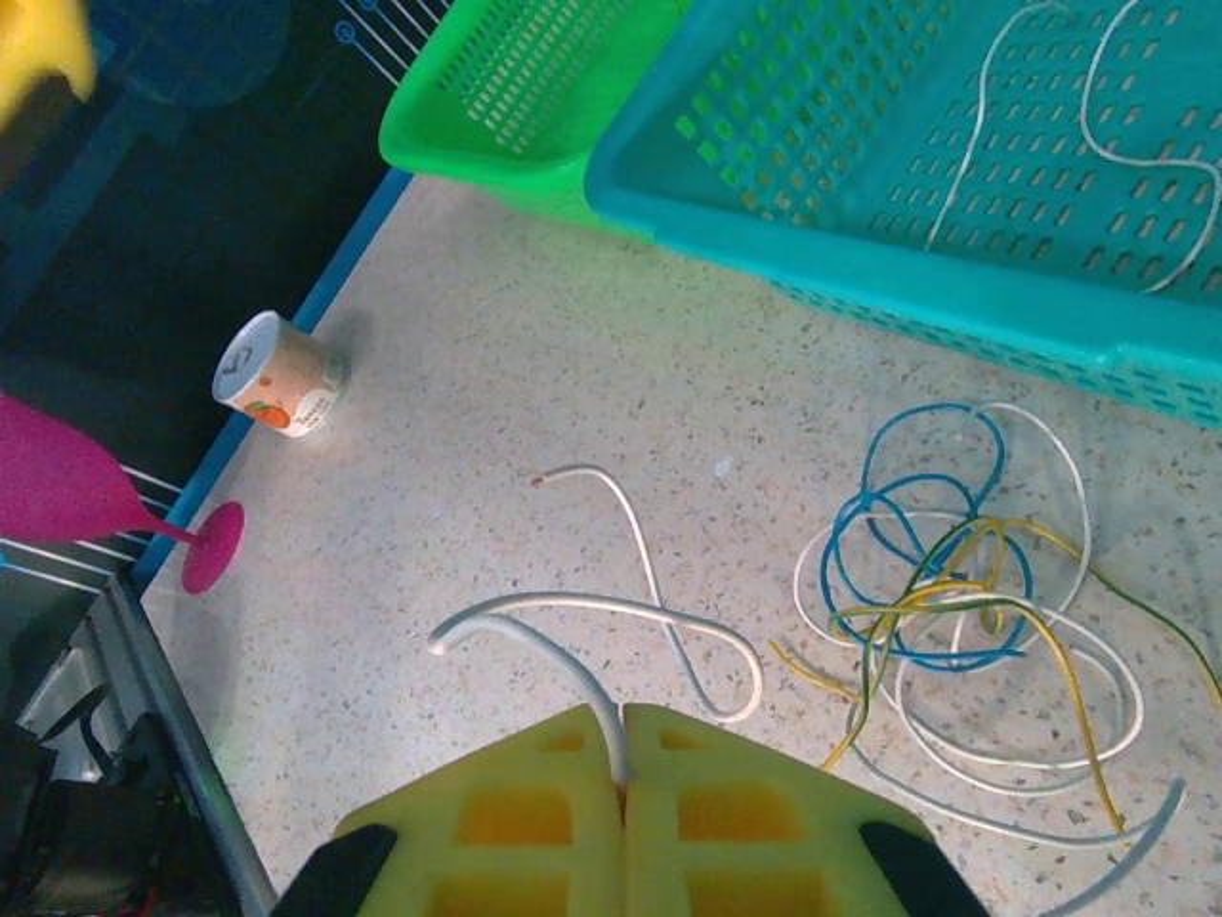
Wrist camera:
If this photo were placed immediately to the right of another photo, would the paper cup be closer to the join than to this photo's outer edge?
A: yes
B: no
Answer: A
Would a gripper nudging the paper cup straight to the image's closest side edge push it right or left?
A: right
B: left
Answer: B
